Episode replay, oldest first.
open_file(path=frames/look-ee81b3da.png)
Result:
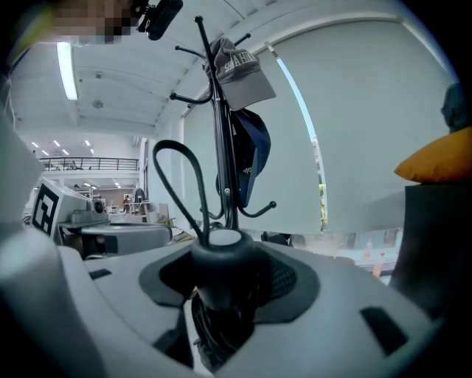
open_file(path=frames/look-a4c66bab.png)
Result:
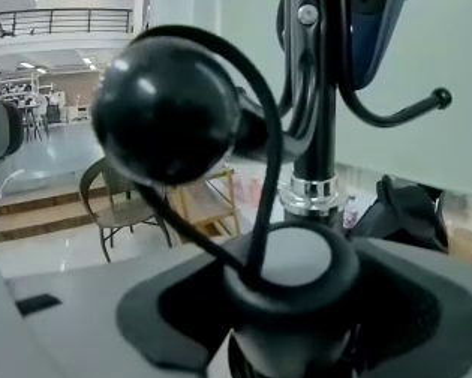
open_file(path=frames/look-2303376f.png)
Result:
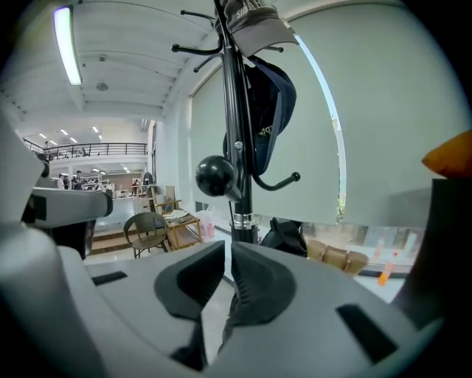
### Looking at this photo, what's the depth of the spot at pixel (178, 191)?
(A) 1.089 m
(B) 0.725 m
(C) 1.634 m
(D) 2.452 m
(C)

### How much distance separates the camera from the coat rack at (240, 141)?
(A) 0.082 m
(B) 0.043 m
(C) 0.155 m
(C)

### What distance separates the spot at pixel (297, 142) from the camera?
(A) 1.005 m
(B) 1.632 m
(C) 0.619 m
(C)

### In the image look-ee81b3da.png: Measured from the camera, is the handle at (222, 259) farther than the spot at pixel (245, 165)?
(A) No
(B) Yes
(A)

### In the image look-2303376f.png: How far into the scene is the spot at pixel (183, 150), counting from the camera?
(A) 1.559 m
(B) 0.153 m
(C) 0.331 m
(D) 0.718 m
(A)

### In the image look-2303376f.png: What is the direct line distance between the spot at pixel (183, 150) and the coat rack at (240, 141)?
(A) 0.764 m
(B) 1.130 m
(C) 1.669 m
(C)

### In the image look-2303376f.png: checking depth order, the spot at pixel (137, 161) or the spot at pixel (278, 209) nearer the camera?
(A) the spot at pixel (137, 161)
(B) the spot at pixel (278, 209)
(B)

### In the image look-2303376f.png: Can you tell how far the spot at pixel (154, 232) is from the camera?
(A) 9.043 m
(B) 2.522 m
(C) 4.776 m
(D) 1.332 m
(D)

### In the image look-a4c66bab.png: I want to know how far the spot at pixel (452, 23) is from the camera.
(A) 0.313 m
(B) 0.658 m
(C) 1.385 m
(A)

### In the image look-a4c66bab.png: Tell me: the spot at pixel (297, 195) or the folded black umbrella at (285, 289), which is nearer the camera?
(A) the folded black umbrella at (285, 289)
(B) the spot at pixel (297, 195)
(A)

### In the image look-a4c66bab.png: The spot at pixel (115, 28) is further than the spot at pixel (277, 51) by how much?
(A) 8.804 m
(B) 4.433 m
(B)

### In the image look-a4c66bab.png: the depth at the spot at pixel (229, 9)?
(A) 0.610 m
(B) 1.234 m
(B)

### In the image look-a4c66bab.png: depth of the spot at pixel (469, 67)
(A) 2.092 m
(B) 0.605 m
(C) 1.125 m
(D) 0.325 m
(D)

